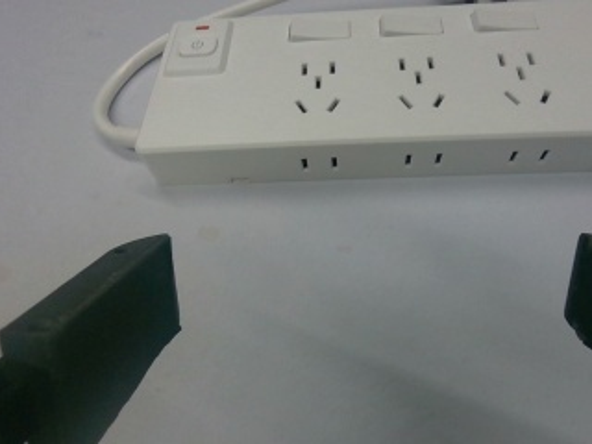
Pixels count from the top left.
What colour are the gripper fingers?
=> Dark, nearly black with a green tint.
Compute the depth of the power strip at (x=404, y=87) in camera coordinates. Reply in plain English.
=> Approximately 6.7 inches.
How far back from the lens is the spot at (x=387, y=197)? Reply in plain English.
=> Estimated at 6.8 inches.
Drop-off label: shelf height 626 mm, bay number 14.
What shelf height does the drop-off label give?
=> The label gives a shelf height of 626 mm.
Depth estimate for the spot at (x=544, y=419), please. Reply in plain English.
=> The camera is 4.8 inches from the spot at (x=544, y=419).
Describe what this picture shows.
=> A white power strip with switches and sockets lies on a pale surface, with two dark gripper fingers at the left and right edges.
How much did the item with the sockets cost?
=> Can't tell from the photo.
